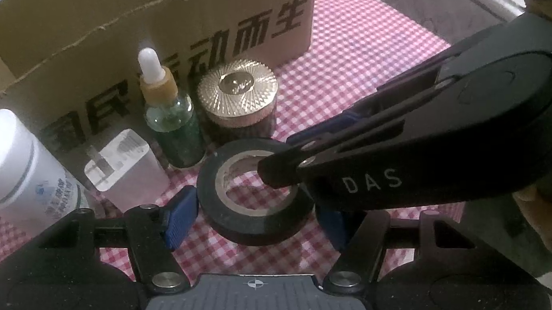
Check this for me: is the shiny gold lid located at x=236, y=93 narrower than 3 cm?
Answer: no
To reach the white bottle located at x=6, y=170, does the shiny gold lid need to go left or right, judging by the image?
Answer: left
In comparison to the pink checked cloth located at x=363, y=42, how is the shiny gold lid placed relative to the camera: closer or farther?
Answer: closer
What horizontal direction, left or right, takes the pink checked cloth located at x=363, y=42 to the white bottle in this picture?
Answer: left
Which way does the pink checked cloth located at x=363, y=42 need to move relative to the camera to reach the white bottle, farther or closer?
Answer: closer
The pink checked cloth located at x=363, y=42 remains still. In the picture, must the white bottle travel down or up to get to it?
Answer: up
